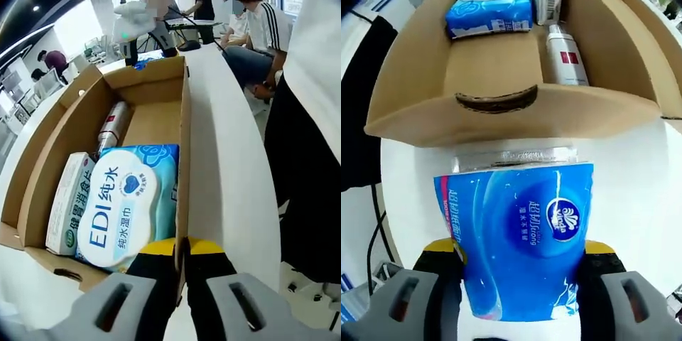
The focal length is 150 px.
the blue tissue pack @ <520, 242> / the bottle @ <563, 60> distance:
5.5 in
foreground pick, the spot at pixel <531, 258> vs the bottle @ <563, 60>:
the spot at pixel <531, 258>
the blue tissue pack @ <520, 242> depth value:
2.7 in
point-to-point distance the spot at pixel <531, 258>–the spot at pixel <623, 178>:
5.3 in
